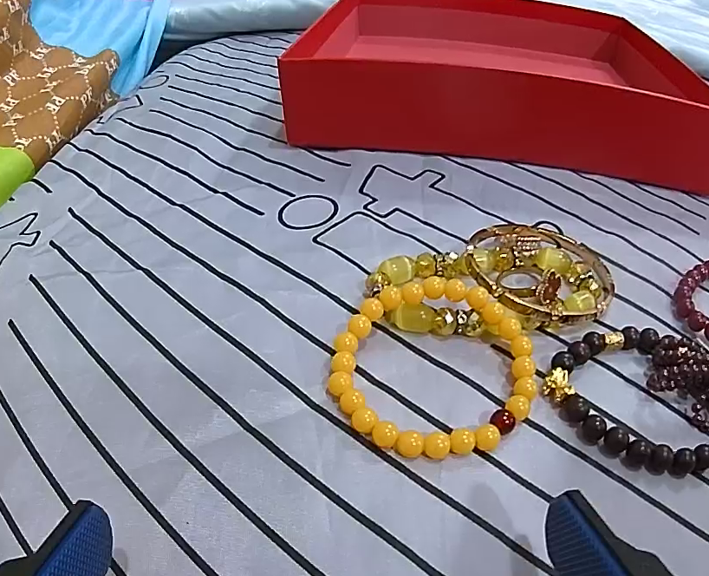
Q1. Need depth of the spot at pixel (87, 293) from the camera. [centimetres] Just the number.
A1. 19.3

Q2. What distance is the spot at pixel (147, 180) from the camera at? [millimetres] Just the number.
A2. 258

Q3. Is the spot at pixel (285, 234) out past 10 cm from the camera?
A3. yes

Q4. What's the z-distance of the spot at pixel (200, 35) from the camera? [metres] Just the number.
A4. 0.458

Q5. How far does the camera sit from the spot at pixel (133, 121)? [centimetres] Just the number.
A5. 31.7

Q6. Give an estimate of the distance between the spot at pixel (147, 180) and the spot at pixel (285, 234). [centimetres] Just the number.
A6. 9.5

